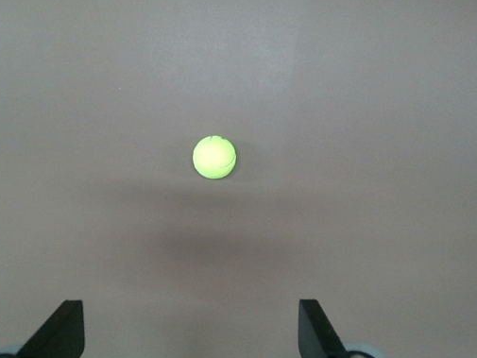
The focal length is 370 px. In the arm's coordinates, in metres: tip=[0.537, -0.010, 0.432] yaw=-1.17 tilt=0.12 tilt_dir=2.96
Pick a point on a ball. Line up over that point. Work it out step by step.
Ball: pixel (214, 158)
Spot straight below the gripper: (225, 160)
Gap right in the picture ≈ -0.016 m
Gap up in the picture ≈ 0.004 m
Picture right, in the arm's axes = (cos(yaw), sin(yaw)) = (cos(-1.17), sin(-1.17)) = (0.390, -0.921)
Picture up, in the arm's axes = (-sin(yaw), cos(yaw)) = (0.921, 0.390)
Move = gap right × picture right + gap up × picture up = -0.016 × (0.390, -0.921) + 0.004 × (0.921, 0.390) = (-0.003, 0.016) m
Goal = tip + move = (0.537, -0.010) + (-0.003, 0.016) = (0.534, 0.006) m
Distance to move = √((-0.003)² + 0.016²) = 0.016 m
Already lined up (within 0.02 m)? 0.016 < 0.02, so yes
